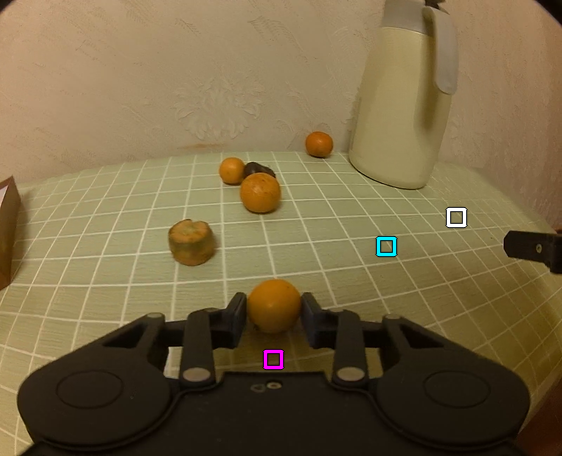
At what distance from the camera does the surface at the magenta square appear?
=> ~143 mm
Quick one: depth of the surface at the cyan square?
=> ~232 mm
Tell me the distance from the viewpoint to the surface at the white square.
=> ~286 mm
